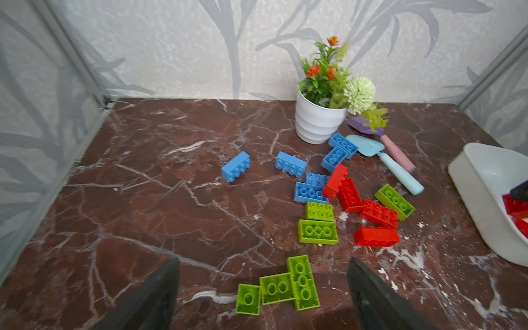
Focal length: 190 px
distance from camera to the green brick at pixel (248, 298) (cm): 26
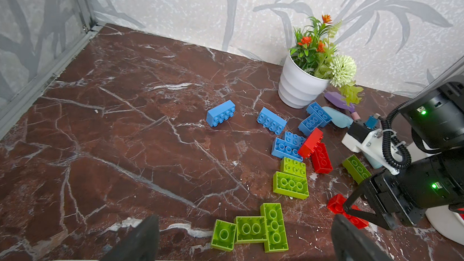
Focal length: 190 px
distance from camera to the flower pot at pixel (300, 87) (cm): 46
